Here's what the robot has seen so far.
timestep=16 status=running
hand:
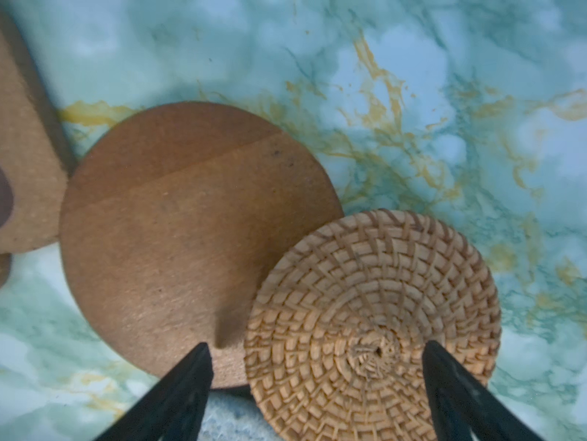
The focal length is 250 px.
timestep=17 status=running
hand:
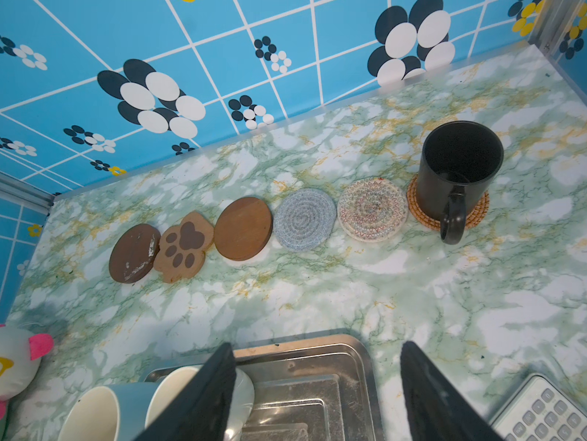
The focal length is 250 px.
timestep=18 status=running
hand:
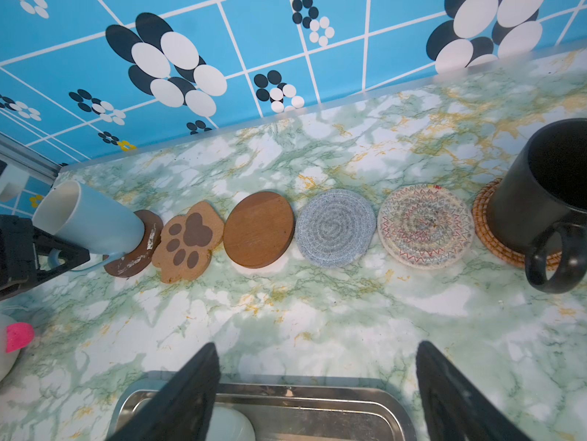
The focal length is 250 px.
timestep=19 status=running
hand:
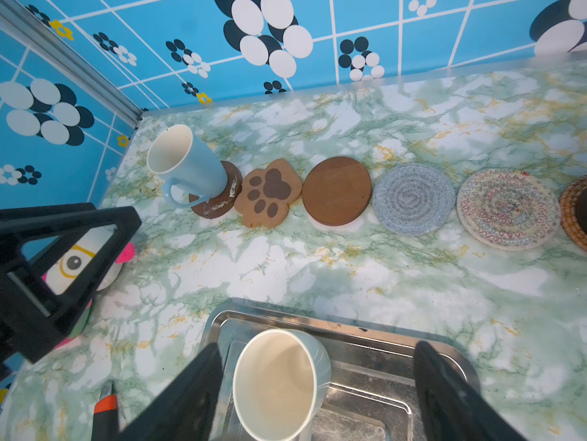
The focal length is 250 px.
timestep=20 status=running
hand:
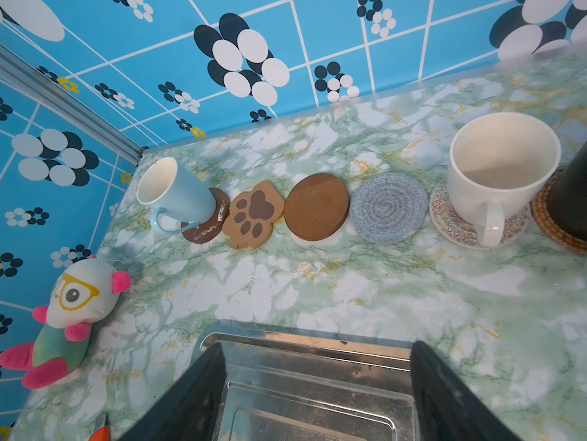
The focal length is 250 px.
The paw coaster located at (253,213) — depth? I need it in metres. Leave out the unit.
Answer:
0.451
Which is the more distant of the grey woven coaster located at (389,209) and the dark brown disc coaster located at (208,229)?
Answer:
dark brown disc coaster
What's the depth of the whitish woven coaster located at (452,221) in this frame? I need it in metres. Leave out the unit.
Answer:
0.299
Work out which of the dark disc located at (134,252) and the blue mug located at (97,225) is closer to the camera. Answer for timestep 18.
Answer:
blue mug
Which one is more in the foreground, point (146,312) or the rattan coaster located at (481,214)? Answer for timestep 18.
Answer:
rattan coaster located at (481,214)
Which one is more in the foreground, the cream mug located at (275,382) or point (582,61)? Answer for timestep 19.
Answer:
cream mug located at (275,382)
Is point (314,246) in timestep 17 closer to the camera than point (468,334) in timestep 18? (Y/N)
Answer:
N.
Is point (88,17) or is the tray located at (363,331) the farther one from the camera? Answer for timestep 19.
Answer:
point (88,17)
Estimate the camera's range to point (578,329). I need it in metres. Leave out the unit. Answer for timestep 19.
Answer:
0.235
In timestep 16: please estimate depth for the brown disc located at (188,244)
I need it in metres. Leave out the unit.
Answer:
0.101
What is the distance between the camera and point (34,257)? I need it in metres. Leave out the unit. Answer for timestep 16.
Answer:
0.115
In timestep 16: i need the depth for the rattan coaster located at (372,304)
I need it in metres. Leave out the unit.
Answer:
0.095
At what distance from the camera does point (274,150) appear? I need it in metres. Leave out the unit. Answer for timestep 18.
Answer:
0.427
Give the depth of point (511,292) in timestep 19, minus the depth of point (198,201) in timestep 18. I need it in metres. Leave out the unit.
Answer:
-0.173
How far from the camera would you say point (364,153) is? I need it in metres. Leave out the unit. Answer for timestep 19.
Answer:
0.399
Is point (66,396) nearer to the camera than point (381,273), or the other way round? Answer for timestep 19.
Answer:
point (381,273)
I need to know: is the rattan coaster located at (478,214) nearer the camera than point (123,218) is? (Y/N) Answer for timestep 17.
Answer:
Y.
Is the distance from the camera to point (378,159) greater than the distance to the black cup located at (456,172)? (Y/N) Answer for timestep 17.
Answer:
Y.
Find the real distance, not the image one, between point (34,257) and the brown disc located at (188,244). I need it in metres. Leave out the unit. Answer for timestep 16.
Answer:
0.071
